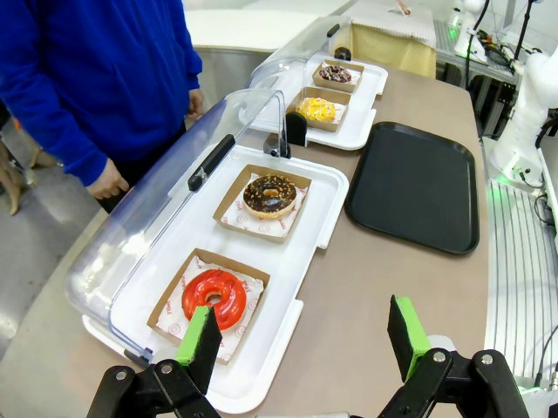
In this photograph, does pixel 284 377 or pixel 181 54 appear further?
pixel 181 54

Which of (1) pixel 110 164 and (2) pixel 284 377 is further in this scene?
(1) pixel 110 164

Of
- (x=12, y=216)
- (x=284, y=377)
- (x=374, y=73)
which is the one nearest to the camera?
(x=284, y=377)

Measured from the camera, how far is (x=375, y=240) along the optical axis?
1.723 ft

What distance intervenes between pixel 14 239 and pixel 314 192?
80.80 inches

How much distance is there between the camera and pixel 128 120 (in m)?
0.564

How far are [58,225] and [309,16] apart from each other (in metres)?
1.797

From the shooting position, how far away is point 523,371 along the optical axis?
0.461 metres

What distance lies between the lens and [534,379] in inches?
17.44

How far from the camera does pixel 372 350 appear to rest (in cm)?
40.7

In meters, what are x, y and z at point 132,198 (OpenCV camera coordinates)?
(-0.195, -0.035, 0.369)

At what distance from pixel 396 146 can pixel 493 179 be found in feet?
1.285

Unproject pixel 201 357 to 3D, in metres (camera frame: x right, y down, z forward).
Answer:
(-0.031, 0.050, 0.109)

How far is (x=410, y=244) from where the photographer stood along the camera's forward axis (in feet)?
1.705

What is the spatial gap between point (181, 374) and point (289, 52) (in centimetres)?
79.3

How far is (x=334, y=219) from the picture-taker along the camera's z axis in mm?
520

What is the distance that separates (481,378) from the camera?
76mm

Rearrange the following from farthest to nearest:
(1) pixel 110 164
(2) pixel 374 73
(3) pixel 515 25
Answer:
(3) pixel 515 25
(2) pixel 374 73
(1) pixel 110 164

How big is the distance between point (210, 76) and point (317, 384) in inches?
41.46

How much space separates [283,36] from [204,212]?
771 millimetres

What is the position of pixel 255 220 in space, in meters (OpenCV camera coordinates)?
(-0.053, -0.008, 0.542)

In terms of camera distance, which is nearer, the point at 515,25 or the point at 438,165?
the point at 438,165

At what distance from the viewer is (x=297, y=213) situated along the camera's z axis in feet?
1.778
